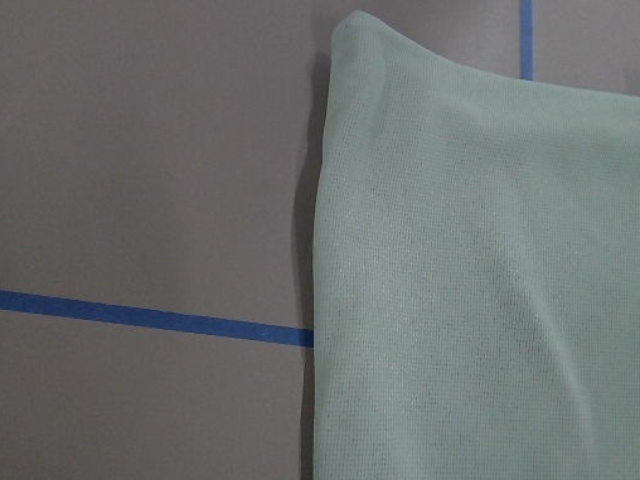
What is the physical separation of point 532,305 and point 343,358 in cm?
12.8

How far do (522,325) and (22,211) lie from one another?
299mm

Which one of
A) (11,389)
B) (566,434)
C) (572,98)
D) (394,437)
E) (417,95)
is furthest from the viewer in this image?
(572,98)

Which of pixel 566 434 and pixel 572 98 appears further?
pixel 572 98

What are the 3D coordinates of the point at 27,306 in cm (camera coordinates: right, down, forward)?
(-15.4, 3.5, 30.2)

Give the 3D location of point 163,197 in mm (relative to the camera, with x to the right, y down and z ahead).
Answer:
(-90, -25, 336)

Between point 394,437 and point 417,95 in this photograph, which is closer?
point 394,437

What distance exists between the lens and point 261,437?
1.020ft

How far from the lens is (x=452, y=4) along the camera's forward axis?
1.385 feet

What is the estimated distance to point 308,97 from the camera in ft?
1.23

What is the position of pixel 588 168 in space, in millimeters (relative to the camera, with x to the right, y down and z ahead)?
(183, -49, 409)

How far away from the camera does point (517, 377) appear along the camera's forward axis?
353mm

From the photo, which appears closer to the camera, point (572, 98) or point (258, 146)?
point (258, 146)

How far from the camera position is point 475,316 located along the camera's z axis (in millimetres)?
358

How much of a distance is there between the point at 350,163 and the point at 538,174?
130 millimetres

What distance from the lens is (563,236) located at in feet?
1.27

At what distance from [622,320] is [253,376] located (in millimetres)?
240

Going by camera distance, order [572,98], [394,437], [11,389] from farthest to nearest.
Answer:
[572,98] → [394,437] → [11,389]

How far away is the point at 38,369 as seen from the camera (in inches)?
11.62

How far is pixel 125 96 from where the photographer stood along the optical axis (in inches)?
13.68

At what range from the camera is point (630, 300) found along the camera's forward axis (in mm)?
387

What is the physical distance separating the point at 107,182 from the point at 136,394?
121mm
